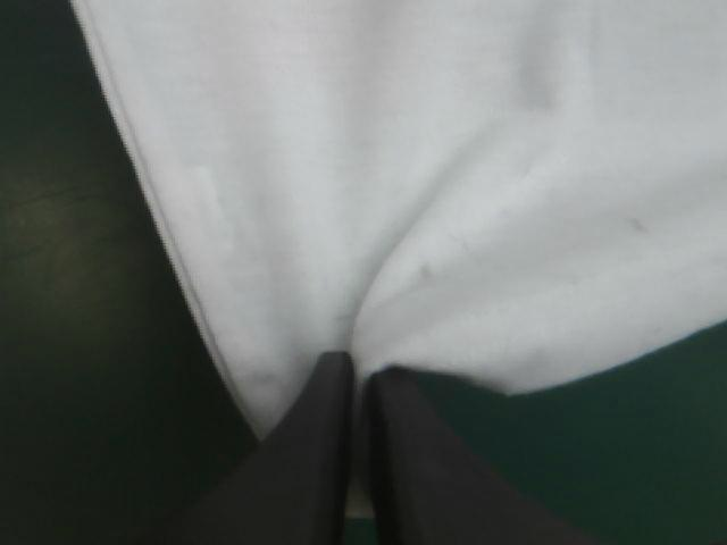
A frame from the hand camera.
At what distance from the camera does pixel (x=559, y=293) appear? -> about 131 millimetres
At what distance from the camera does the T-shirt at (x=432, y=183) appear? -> about 130 millimetres
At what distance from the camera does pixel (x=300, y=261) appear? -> about 123 millimetres
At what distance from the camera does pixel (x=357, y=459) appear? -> about 118 millimetres
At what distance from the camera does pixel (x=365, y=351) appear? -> about 118 millimetres
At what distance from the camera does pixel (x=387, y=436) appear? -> about 85 millimetres
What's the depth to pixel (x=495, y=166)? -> about 130 millimetres
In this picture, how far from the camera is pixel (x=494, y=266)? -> about 131 millimetres
